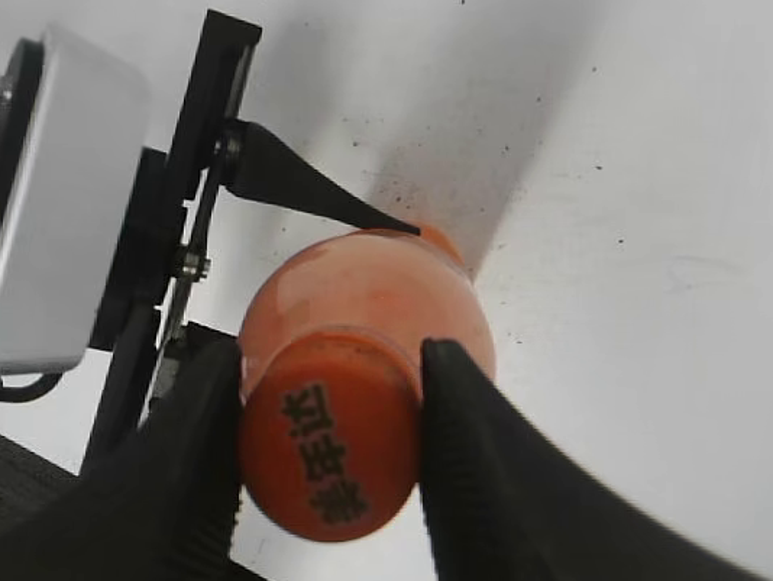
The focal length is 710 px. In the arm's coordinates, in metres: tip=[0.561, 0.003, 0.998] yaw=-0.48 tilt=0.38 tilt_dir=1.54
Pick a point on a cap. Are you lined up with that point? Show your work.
Cap: at (324, 448)
Where the gripper would land: (333, 396)
Offset right in the picture ≈ 0.001 m
Offset up in the picture ≈ -0.004 m
Picture right, in the arm's axes = (cos(yaw), sin(yaw)) = (cos(-0.48), sin(-0.48)) = (0.887, -0.462)
Picture up, in the arm's axes = (-sin(yaw), cos(yaw)) = (0.462, 0.887)
Move = offset right × picture right + offset up × picture up = 0.001 × (0.887, -0.462) + (-0.004) × (0.462, 0.887) = (-0.001, -0.004) m
Goal = tip + move = (0.561, 0.003) + (-0.001, -0.004) = (0.560, -0.001) m
Length of the move = √((-0.001)² + (-0.004)²) = 0.004 m
Lined up (within 0.02 m)? 0.004 < 0.02, so yes
